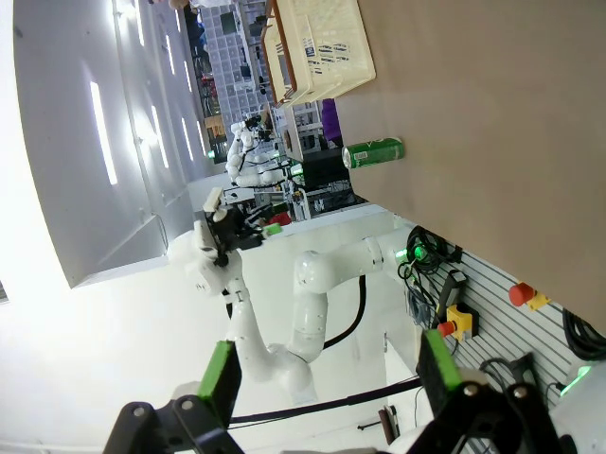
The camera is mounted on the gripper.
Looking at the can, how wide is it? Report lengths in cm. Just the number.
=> 5.2
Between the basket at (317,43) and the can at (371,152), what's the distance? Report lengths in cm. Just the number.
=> 28.8
